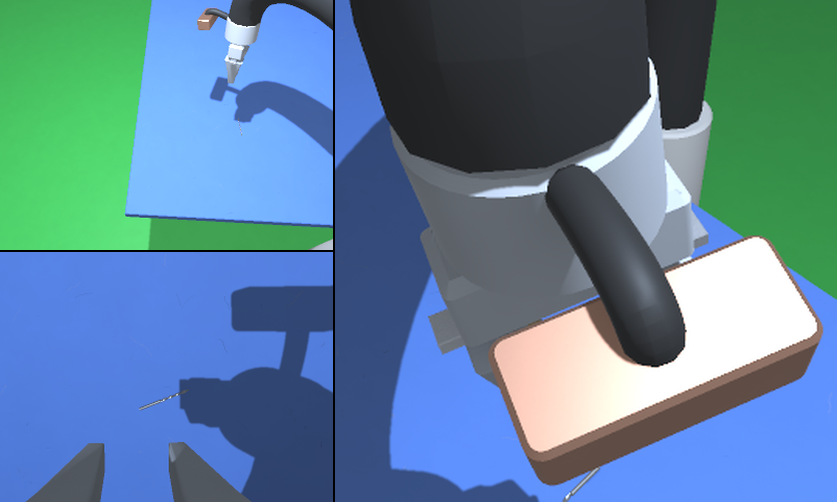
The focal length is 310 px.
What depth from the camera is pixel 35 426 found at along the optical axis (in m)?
0.367

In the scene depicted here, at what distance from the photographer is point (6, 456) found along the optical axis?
388mm

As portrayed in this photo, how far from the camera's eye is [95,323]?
312mm

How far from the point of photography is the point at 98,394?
34.1 cm

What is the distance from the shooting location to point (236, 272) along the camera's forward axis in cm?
28.0

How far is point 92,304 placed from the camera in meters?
0.305
